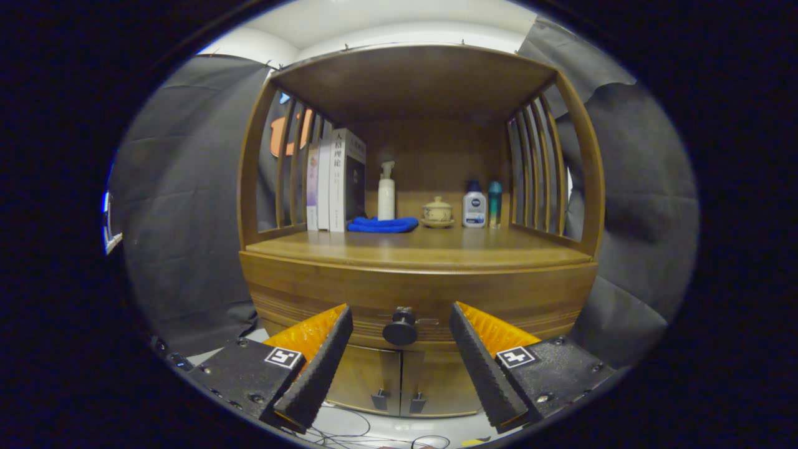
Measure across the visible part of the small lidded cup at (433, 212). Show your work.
True size ≈ 7.6 cm
Edges: (421, 212), (452, 212)
Size in the image = 452 − 421 = 31 px
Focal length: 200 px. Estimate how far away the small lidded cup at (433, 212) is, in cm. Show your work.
Depth = focal length × true size / size in the image = 200 × 7.6 / 31 = 49.0 cm
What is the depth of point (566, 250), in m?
0.24
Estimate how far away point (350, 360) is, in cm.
22.6
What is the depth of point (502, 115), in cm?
43.3
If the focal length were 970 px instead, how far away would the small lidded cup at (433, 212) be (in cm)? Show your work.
Depth = focal length × true size / size in the image = 970 × 7.6 / 31 = 237.8 cm
